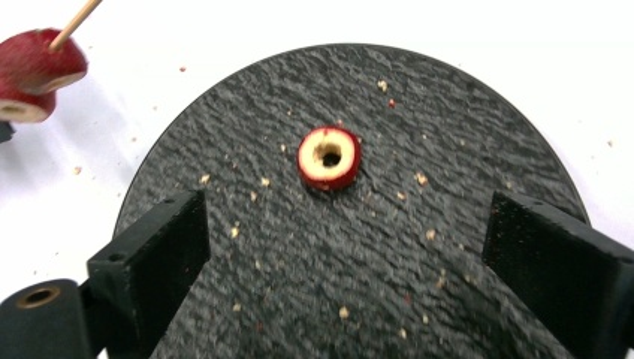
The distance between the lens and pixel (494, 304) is 13.1 centimetres.
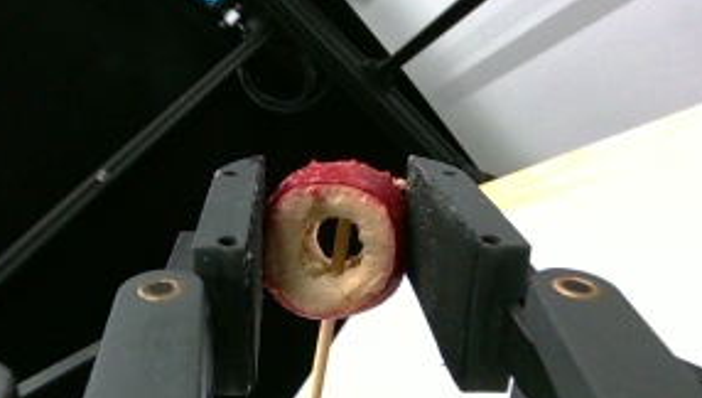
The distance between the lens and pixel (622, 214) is 37.9 centimetres.
